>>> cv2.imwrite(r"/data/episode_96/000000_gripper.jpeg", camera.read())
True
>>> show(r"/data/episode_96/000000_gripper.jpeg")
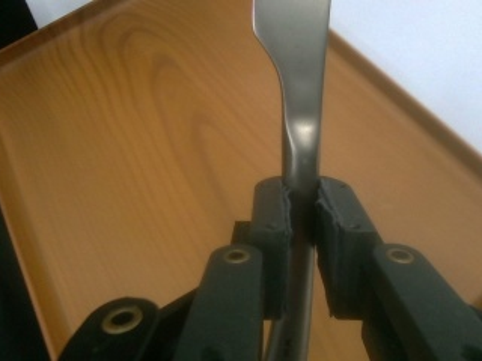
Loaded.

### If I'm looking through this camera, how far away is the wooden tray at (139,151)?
About 25 cm

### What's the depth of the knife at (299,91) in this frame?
About 8 cm

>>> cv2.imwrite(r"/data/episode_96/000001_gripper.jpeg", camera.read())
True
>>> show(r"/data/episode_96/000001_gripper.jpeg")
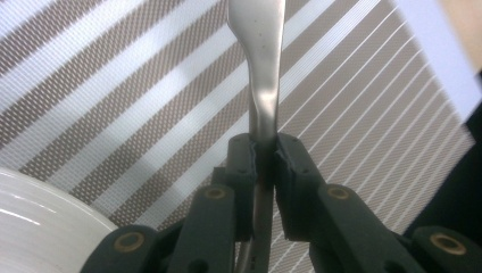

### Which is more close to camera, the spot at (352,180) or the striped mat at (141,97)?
The striped mat at (141,97)

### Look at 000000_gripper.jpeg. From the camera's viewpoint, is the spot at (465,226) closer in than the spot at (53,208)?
Yes

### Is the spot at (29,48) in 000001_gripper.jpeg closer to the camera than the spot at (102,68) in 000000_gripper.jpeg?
Yes

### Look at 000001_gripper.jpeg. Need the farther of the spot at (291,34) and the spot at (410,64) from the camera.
The spot at (410,64)

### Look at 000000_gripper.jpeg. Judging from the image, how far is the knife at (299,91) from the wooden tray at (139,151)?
About 19 cm

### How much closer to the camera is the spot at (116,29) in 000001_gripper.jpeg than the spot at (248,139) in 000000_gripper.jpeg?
10 cm

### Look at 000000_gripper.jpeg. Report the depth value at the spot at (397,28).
About 25 cm

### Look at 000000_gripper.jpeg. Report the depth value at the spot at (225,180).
About 22 cm

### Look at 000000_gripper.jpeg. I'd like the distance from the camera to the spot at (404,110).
About 22 cm

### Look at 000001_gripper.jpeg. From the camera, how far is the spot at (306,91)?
About 17 cm

